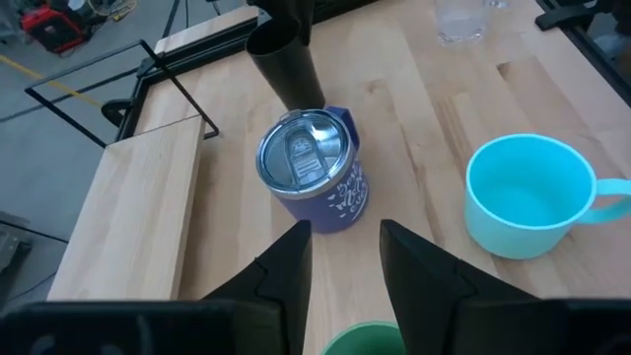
1. to bring the dark tumbler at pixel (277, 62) to the handle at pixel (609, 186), closer to camera or farther from camera?
[A] closer
[B] farther
A
2. Does shifting the gripper rightward move it away from the dark tumbler?
[A] No
[B] Yes
B
3. How must the handle at pixel (609, 186) translate in the camera frame (left/right, up/down, forward/back) to arrive where the cyan mug at pixel (535, 187) is?
0.4 inches left; 0.1 inches down; 2.6 inches forward
4. Pretend the robot grabs the cyan mug at pixel (535, 187) and brings it to the silvery lid. Does the gripper carry it left or right in the frame?
[A] left
[B] right
A
5. Which side is the handle on compared to the blue-purple mug at pixel (310, 171) in the image, right or left?
[A] right
[B] left
A
6. Regarding the picture, is the silvery lid down or up from the dark tumbler?
[A] up
[B] down
B
